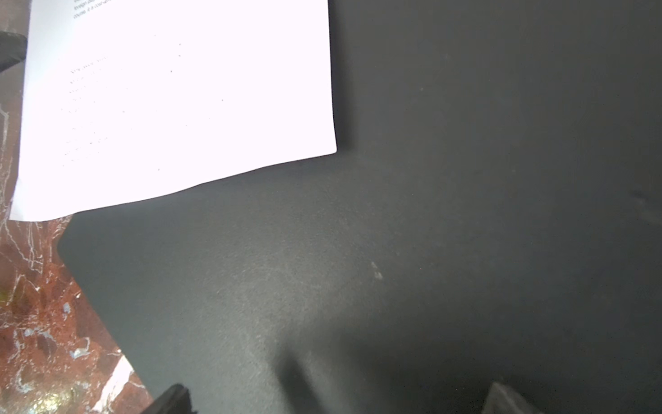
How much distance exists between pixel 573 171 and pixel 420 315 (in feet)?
0.21

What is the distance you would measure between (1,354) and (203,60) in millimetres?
206

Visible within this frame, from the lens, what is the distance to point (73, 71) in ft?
0.64

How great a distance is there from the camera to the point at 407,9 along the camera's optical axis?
0.12 m

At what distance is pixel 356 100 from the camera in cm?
12.3

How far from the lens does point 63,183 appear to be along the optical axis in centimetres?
18.3

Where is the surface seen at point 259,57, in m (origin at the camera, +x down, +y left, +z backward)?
(-0.063, 0.033, -0.144)

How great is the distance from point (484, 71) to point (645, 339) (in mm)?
88

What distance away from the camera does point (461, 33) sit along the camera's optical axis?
4.42 inches

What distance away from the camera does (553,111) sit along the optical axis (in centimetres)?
9.8

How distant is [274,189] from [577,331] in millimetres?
113

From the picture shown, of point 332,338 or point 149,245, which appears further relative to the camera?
point 149,245

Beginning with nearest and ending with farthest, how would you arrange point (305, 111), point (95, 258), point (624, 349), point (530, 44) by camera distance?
point (624, 349) < point (530, 44) < point (305, 111) < point (95, 258)

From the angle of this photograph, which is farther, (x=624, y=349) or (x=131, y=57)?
(x=131, y=57)

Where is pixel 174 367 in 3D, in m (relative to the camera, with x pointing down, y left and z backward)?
(0.067, 0.070, -0.134)

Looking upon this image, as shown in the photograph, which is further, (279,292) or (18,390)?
(18,390)

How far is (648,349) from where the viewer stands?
0.262 feet

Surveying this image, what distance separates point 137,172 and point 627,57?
203 mm

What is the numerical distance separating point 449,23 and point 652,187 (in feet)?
0.26

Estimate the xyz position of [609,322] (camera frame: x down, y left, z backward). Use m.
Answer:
(0.031, -0.079, -0.084)

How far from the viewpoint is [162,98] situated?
0.535 feet

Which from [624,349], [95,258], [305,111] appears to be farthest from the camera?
[95,258]

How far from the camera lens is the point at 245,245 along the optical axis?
131 mm
